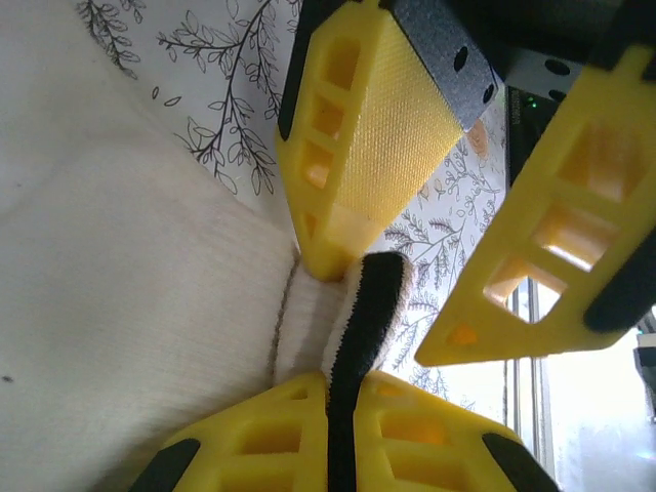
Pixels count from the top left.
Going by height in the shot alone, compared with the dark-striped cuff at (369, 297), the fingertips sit lower.
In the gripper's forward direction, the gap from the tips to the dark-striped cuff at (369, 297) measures 0.8 cm.
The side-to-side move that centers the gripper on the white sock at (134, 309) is 4.2 cm left.
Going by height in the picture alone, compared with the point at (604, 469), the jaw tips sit higher.
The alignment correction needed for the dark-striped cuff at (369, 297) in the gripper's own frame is 0.7 cm right and 2.1 cm up.
